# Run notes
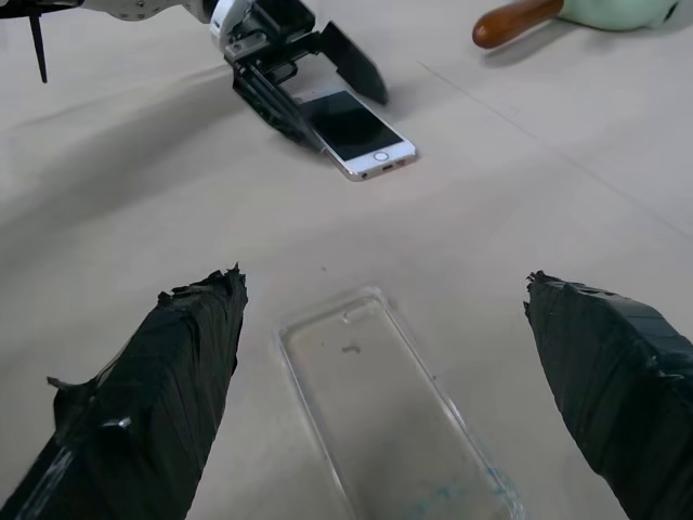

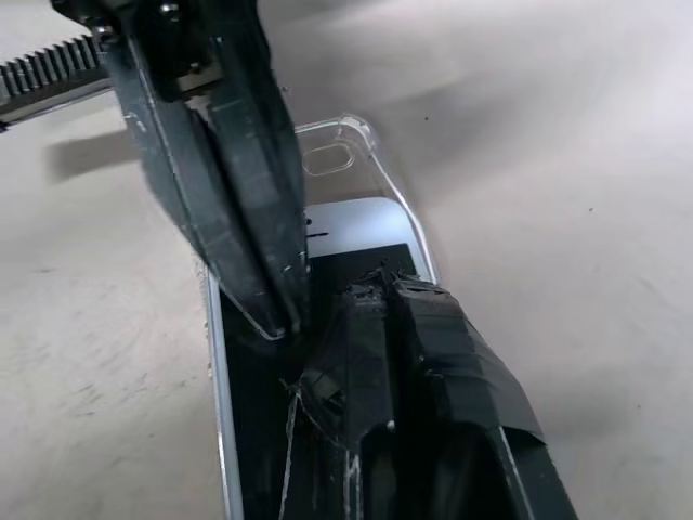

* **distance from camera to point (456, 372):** 6.1 cm
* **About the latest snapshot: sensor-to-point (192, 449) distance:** 9.9 cm
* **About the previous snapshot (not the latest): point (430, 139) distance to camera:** 30.2 cm
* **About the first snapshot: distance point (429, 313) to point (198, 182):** 17.3 cm
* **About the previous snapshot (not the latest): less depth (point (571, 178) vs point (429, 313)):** point (429, 313)
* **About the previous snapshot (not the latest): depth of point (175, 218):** 26.0 cm
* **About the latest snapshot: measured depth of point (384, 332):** 7.2 cm
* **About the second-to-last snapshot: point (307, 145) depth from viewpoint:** 30.1 cm
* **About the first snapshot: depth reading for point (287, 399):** 18.4 cm
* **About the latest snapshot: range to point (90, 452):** 9.9 cm
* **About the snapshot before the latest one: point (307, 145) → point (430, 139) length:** 8.7 cm
